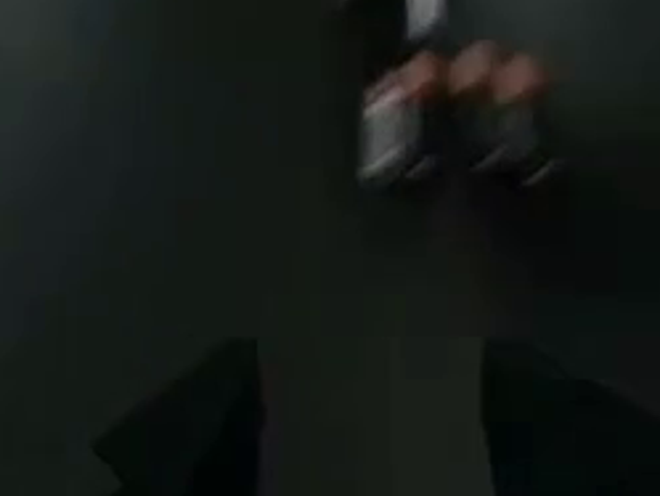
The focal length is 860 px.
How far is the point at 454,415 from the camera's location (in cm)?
24.5

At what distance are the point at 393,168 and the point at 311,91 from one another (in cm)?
5.6

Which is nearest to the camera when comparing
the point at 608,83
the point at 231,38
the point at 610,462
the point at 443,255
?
the point at 610,462

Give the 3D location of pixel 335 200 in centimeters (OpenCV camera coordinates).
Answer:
(0.1, -1.6, 29.2)

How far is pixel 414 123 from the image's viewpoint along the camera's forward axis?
0.294m

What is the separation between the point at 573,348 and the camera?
253 mm

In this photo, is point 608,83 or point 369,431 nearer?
point 369,431

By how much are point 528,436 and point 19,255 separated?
23.9 cm

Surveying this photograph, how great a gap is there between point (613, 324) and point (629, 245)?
0.029 meters

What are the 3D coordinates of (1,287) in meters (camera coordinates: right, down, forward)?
(-0.111, 0.013, 0.285)

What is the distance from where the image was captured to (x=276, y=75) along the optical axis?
330mm

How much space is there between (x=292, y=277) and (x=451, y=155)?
0.070 meters

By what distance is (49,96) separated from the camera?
33.6 centimetres

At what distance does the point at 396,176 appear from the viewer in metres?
0.290

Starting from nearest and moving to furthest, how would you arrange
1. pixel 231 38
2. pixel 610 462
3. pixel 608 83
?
pixel 610 462, pixel 608 83, pixel 231 38

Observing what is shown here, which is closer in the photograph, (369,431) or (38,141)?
(369,431)

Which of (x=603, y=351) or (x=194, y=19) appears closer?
(x=603, y=351)

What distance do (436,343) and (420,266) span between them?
0.028 m

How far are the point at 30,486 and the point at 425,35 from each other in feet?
0.692

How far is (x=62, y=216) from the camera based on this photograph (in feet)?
0.983

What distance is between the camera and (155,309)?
0.274 meters

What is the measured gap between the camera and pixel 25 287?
284 mm

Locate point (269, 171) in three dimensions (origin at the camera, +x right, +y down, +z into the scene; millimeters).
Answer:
(-22, -27, 302)
